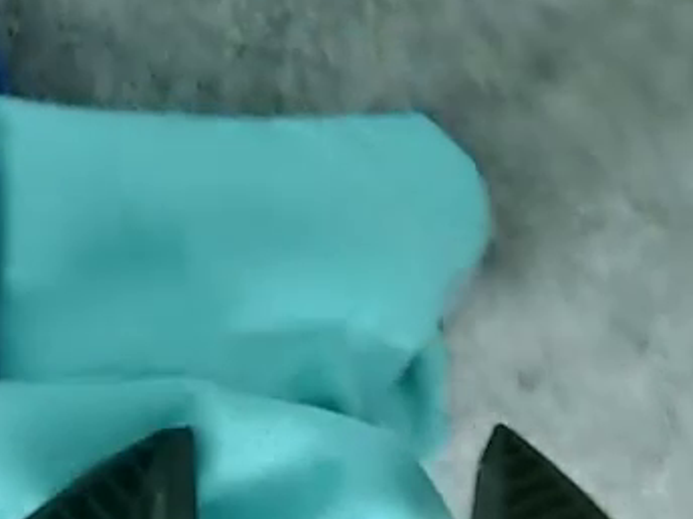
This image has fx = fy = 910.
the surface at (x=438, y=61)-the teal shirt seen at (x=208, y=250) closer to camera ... the teal shirt seen at (x=208, y=250)
